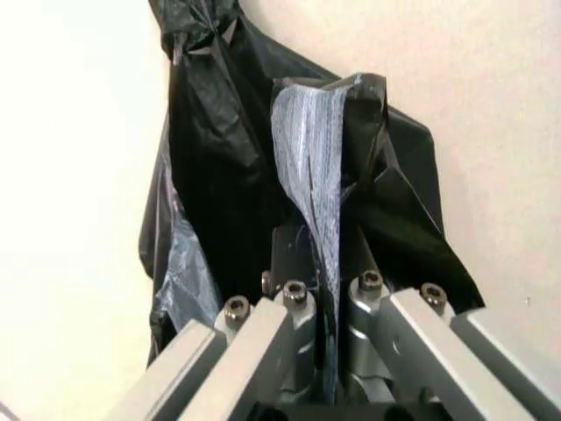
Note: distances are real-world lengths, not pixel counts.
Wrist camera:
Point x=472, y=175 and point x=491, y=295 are 11.9 cm apart.
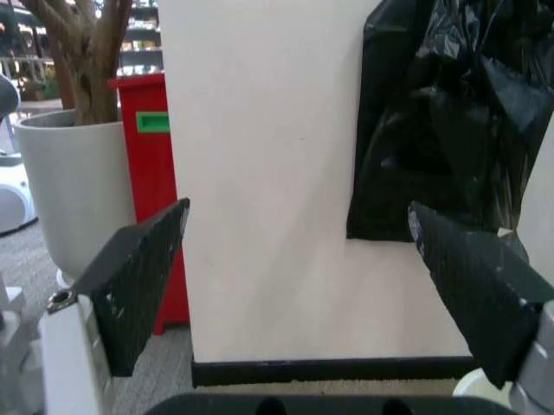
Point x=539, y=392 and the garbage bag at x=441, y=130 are 41.0 cm apart.
